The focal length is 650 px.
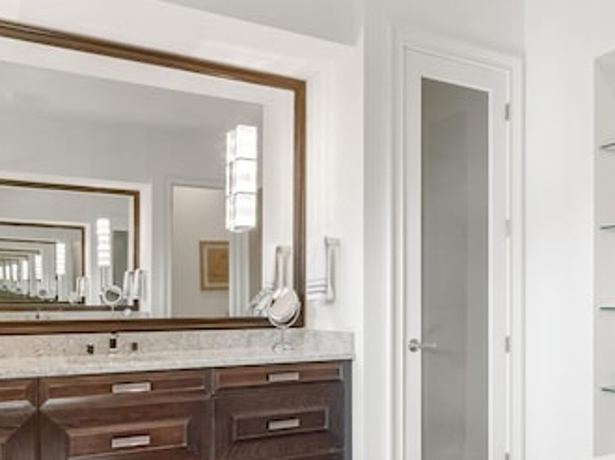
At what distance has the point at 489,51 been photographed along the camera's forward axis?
3.63m

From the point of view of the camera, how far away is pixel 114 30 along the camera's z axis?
3.17 meters

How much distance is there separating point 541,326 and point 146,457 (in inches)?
84.9

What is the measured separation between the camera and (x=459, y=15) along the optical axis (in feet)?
11.7

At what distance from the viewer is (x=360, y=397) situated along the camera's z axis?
3155mm

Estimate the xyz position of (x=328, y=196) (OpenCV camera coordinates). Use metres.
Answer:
(0.12, -0.17, 3.55)

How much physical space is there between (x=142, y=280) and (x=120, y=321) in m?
0.24

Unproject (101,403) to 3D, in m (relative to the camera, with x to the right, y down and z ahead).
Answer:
(-0.84, 0.71, 2.66)

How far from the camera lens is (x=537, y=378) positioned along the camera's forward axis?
11.5 feet

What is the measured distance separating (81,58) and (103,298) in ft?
3.79

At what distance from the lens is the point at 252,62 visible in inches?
140

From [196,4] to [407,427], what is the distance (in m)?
2.22

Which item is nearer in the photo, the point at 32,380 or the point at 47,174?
the point at 32,380

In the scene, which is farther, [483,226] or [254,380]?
[483,226]

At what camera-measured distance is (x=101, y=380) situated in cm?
267

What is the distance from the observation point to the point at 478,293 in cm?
352

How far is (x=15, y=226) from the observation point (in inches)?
124

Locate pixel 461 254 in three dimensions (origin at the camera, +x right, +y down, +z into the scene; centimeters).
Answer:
(84, 14, 350)

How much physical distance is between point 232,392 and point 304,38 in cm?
172

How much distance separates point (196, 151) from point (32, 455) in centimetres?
173
